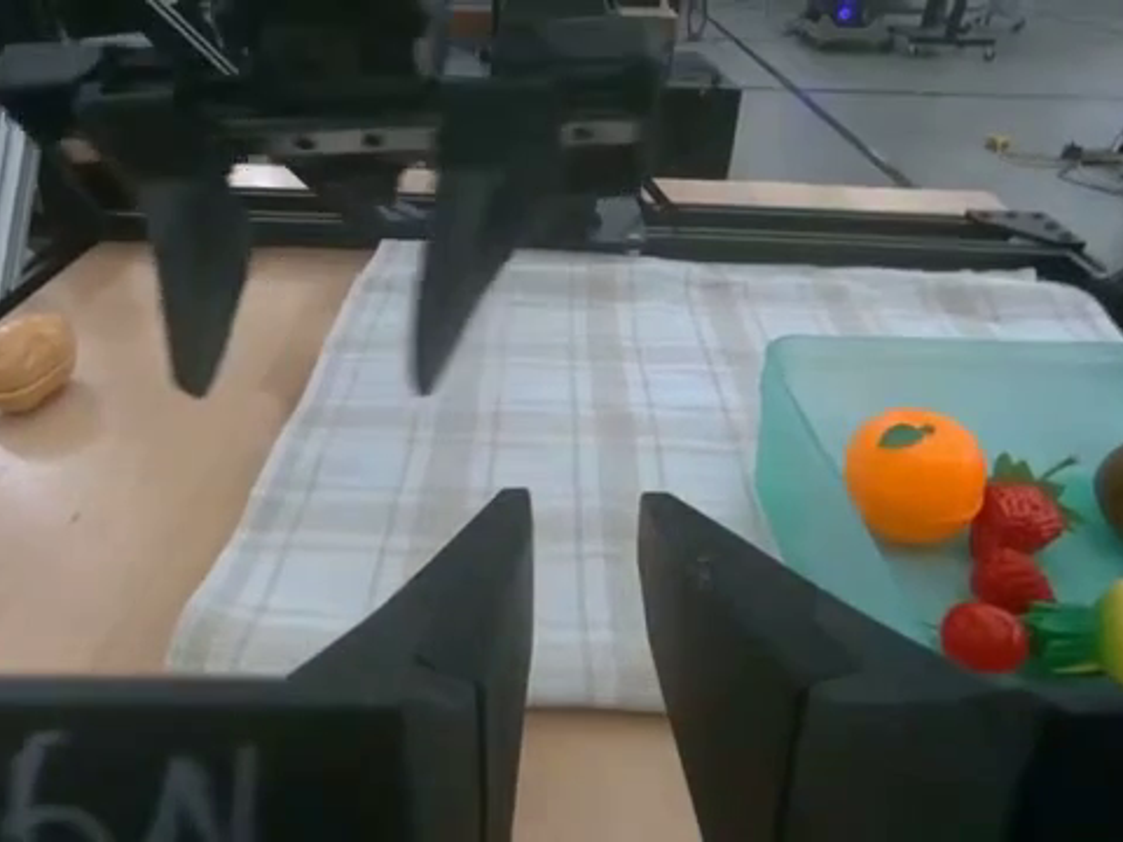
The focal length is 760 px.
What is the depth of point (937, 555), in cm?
31.1
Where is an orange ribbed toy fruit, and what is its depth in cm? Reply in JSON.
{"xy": [913, 459], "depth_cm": 29.4}
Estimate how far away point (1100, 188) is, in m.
3.080
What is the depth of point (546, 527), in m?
0.324
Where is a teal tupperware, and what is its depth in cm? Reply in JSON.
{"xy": [1053, 401], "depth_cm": 33.9}
